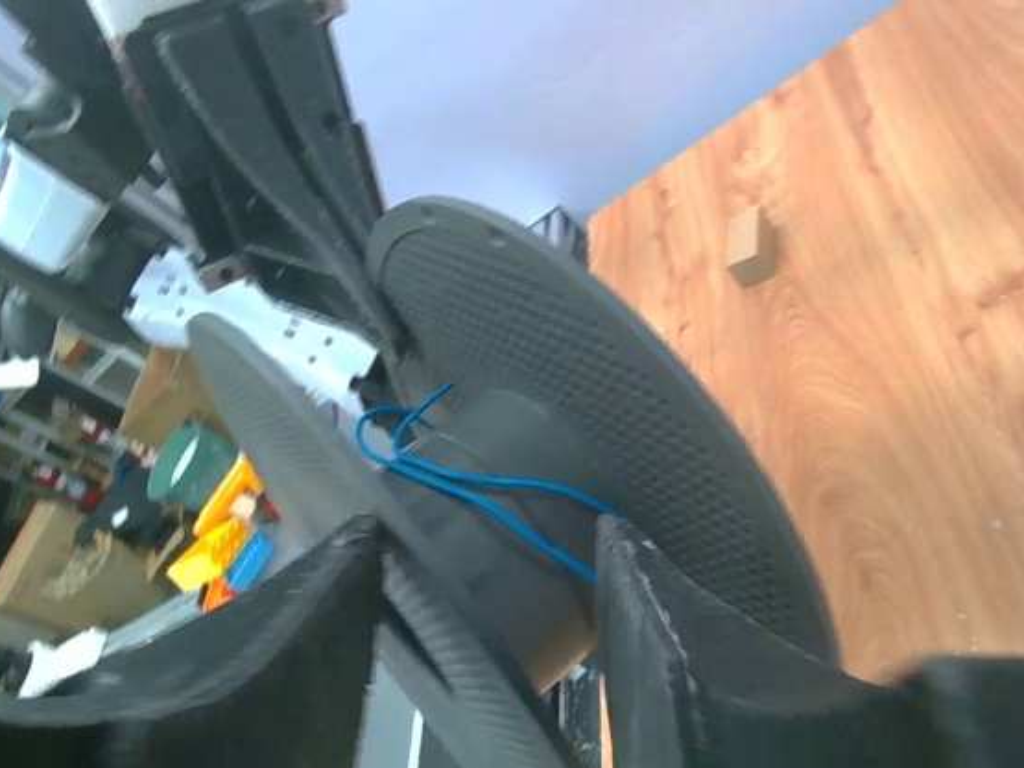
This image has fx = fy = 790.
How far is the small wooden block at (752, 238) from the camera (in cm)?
57.7
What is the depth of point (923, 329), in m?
0.453
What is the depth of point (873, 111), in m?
0.573
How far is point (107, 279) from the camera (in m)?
0.581
